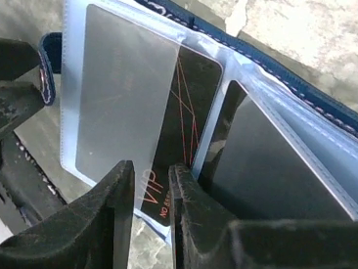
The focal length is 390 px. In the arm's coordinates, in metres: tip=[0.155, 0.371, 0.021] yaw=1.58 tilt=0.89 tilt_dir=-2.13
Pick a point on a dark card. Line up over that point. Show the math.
Dark card: pixel (189, 113)
Spot straight below the gripper: (163, 163)
Offset right in the image: about 0.011 m
Offset up in the image: about 0.024 m
Image right, in the arm's axes = (cos(yaw), sin(yaw)) = (cos(1.58), sin(1.58)) = (-0.009, 1.000)
Image up, in the arm's axes = (-sin(yaw), cos(yaw)) = (-1.000, -0.009)
Move = offset right * image right + offset up * image up = 0.011 * (-0.009, 1.000) + 0.024 * (-1.000, -0.009) = (-0.024, 0.011) m
Goal = tip + move = (0.155, 0.371) + (-0.024, 0.011) = (0.131, 0.382) m
Length of the move = sqrt((-0.024)^2 + 0.011^2) = 0.026 m
Lined up before the move (within 0.02 m)? 0.026 >= 0.02, so no
